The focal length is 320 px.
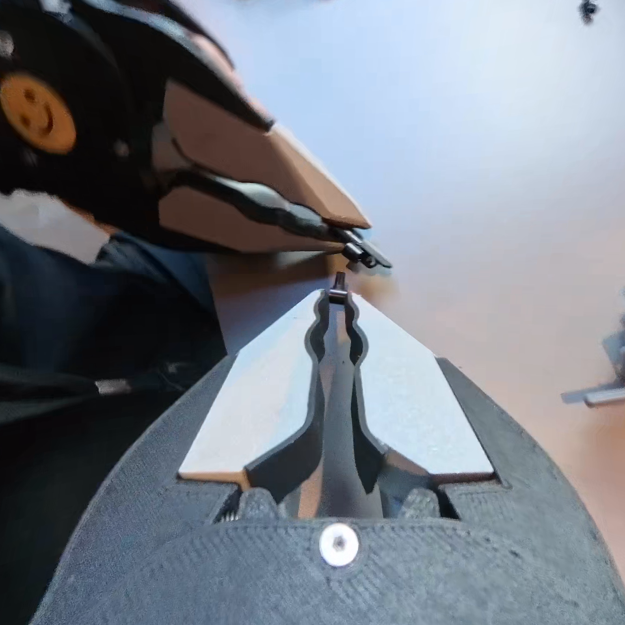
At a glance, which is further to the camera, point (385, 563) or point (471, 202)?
point (471, 202)

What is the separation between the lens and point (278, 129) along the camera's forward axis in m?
0.14

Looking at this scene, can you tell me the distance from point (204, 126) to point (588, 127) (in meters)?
0.19

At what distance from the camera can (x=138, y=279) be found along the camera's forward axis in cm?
25.0

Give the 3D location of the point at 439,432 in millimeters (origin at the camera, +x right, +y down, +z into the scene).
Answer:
(29, 28, 69)

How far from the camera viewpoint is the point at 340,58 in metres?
0.23

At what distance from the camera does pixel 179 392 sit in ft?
0.63

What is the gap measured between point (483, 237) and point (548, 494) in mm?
134

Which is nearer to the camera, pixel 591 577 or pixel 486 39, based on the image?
pixel 591 577

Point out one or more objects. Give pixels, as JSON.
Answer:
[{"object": "small black lego peg", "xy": [338, 286]}]

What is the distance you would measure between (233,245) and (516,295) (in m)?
0.14

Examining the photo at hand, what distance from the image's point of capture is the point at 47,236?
56.75 inches

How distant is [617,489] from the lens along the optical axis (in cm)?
10.8

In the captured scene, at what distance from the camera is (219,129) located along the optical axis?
0.449 ft

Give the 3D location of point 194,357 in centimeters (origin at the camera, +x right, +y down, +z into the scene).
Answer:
(-7.8, 3.1, 21.9)

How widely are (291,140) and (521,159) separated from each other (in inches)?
4.93

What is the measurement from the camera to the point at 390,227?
0.18 meters

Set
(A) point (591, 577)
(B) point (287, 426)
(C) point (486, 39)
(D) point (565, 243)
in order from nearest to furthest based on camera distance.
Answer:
(A) point (591, 577) → (B) point (287, 426) → (D) point (565, 243) → (C) point (486, 39)
